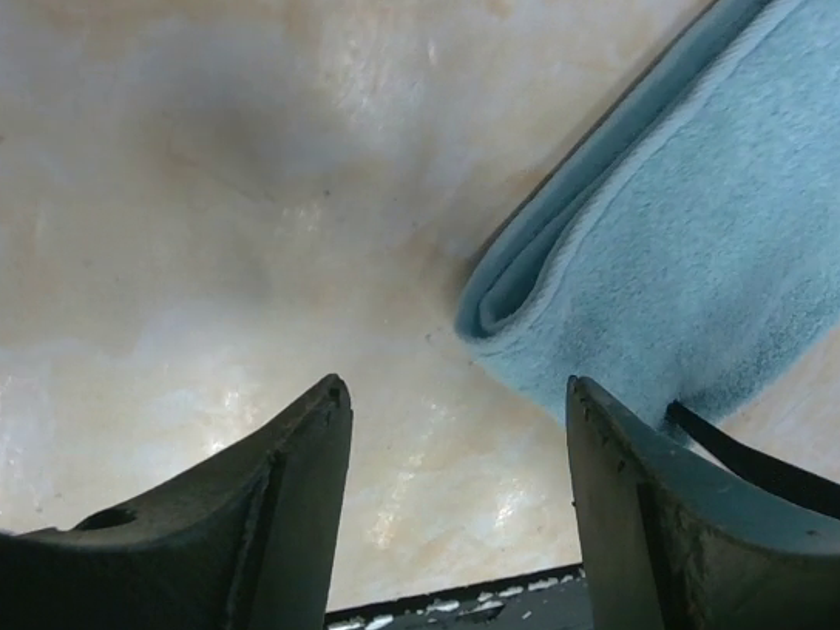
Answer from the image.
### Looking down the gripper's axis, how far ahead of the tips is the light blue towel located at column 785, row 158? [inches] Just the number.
3.5

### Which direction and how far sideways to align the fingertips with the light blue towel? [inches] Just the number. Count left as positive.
-4.0

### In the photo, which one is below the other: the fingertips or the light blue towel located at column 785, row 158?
the fingertips

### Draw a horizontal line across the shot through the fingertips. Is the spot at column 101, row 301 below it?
no

